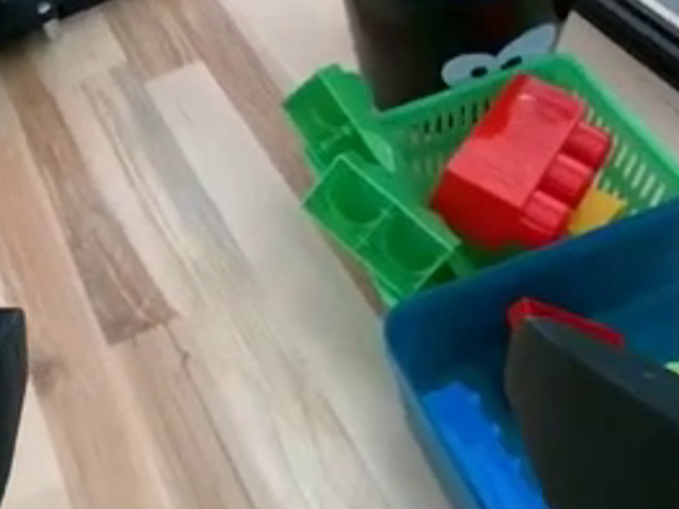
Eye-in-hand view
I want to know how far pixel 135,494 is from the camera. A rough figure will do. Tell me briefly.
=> In this image, the depth of pixel 135,494 is roughly 39cm.
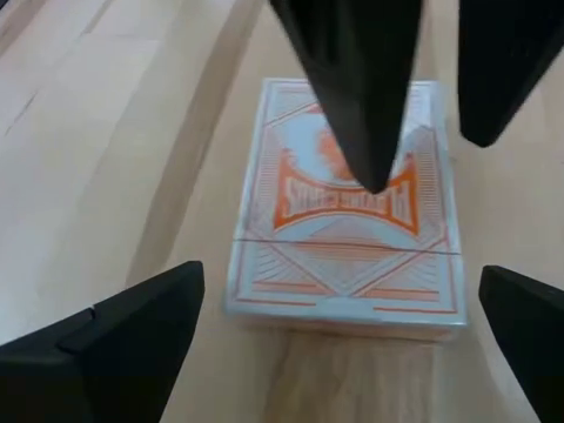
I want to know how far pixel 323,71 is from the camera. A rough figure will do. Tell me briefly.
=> In this image, the depth of pixel 323,71 is roughly 8cm.
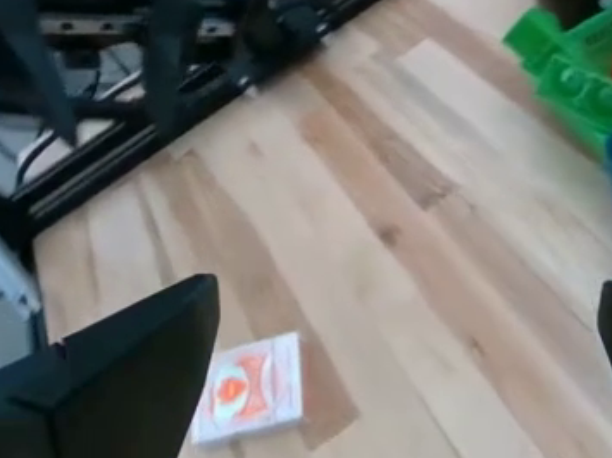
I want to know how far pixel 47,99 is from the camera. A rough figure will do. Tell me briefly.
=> In this image, the depth of pixel 47,99 is roughly 26cm.
